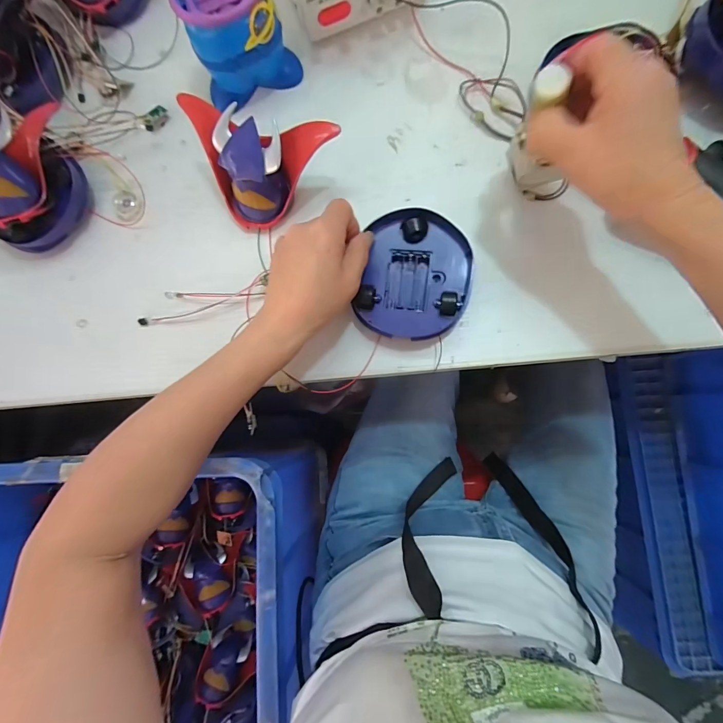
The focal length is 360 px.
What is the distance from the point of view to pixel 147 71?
38.3cm

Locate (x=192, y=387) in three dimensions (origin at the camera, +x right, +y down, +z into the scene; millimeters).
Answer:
(-115, 18, 248)

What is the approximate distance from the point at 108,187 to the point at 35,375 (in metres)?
0.22

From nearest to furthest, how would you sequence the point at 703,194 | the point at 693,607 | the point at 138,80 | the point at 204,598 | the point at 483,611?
the point at 703,194 → the point at 483,611 → the point at 138,80 → the point at 204,598 → the point at 693,607

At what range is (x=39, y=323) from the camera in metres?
0.40

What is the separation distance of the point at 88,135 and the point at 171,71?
109 millimetres

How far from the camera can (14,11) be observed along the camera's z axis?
0.35 metres

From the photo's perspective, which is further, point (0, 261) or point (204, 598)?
point (204, 598)

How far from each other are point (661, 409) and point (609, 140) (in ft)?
2.06

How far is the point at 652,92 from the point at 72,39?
0.54m

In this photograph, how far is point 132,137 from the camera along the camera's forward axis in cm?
36.4

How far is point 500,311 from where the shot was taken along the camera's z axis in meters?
0.33

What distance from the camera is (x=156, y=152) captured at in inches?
14.44

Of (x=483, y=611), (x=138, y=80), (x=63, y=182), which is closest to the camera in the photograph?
(x=483, y=611)

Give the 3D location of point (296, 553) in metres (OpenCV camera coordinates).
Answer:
(-0.081, 0.241, 0.456)

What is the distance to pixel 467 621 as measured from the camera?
0.30 meters

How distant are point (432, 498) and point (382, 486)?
6.6 cm

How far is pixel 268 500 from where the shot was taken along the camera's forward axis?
34.3cm

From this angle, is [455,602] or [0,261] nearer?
[455,602]

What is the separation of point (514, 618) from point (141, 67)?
0.64m

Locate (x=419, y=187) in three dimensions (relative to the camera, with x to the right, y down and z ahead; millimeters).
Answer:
(56, -168, 350)

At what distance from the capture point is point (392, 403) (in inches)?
20.27

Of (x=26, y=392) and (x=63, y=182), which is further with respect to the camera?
(x=26, y=392)
